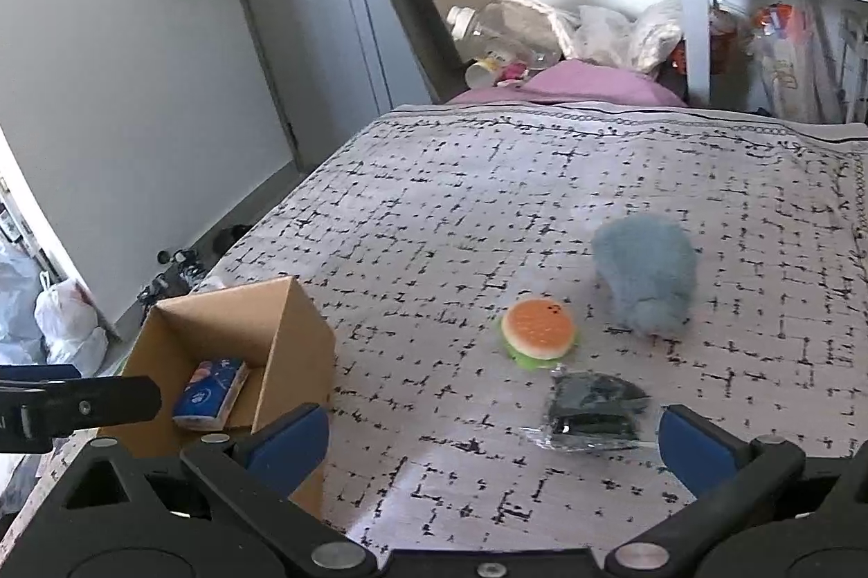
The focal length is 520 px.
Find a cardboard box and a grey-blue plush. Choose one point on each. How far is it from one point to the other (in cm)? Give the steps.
Cardboard box: pixel (228, 328), depth ≈ 40.0 cm
Grey-blue plush: pixel (644, 256), depth ≈ 35.3 cm
Offset in the image plane ≈ 33.7 cm
Depth offset = 40.0 - 35.3 = 4.7 cm
Straight-line distance = √(offset in the image plane² + depth offset²) = √(33.7² + 4.7²) = 34.0 cm
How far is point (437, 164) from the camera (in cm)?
66.1
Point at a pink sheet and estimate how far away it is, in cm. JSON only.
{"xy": [571, 81], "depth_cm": 80.2}
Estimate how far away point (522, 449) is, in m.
0.331
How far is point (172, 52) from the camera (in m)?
1.230
